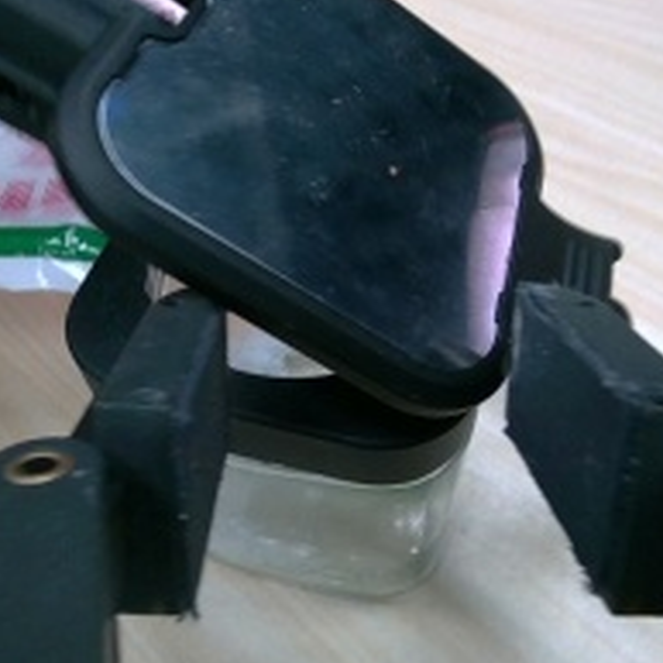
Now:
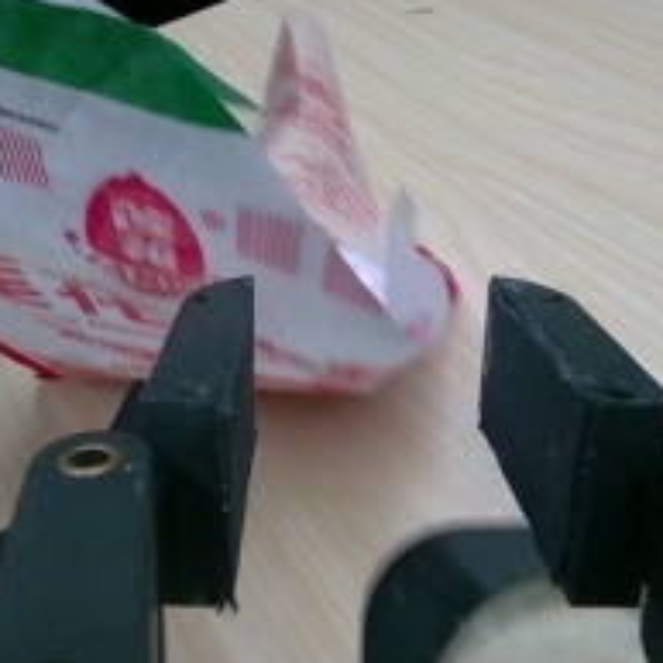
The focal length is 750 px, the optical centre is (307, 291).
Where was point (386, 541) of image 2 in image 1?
hidden
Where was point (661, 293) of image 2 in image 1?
[483, 57]
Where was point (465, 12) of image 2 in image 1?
out of view
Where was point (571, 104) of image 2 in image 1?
out of view
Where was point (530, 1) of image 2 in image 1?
out of view
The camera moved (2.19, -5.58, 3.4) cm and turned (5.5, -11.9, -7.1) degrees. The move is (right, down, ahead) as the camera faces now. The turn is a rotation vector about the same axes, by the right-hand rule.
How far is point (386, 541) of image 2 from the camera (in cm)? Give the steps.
Same point in image 1: hidden, so can't triangulate
Estimated depth ≈ 21.1 cm
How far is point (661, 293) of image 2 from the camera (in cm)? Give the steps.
Same point in image 1: (483, 57)
Lens distortion: small
Corrected for the turn = (483, 57) rotated by (-5.5, 11.9, 7.1) degrees = (677, 154)
Shift in y = 154 - 293 = -139 px
Pixels from centre = 154 - 291 = -137 px
Depth = (focal length · move down - pixels from centre · move ahead) / shift = (750 · (-5.58) - (-137) · 3.4) / (-139) = (-4185 - (-465.8)) / (-139) = -3719.2 / (-139) = 26.8 cm
